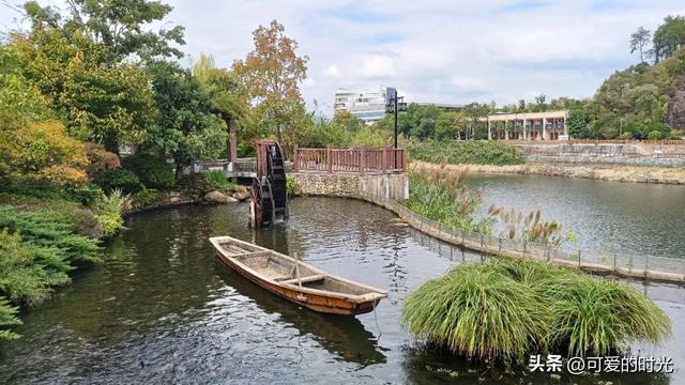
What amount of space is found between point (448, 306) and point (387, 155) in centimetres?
2138

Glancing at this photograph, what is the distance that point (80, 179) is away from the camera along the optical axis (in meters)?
20.0

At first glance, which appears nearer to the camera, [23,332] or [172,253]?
[23,332]

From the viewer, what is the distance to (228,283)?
49.5 ft

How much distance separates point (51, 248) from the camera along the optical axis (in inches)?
553

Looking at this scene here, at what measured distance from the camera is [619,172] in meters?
55.9

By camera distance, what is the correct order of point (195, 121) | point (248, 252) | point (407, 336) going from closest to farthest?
point (407, 336), point (248, 252), point (195, 121)

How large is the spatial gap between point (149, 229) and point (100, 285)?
8.72 metres

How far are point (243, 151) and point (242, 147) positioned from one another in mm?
649

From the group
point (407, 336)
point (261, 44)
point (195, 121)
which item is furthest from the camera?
point (261, 44)

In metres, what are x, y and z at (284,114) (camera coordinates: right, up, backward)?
(-4.59, 6.10, -40.22)

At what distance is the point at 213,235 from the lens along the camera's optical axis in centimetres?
2180

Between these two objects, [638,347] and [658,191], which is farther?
[658,191]

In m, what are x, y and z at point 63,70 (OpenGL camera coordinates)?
(-12.85, 5.65, -23.58)

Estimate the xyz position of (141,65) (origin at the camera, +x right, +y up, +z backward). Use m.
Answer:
(-11.33, 7.16, -28.88)

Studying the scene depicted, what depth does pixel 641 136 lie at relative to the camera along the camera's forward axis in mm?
67562

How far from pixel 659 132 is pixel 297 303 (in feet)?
223

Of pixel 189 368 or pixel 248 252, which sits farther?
pixel 248 252

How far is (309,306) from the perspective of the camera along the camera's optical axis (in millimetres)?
12211

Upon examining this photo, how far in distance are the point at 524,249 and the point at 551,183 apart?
130ft

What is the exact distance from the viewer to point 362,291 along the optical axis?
11.7m

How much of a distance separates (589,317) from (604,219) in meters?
21.0

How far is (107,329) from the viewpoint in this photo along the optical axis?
11.6 meters
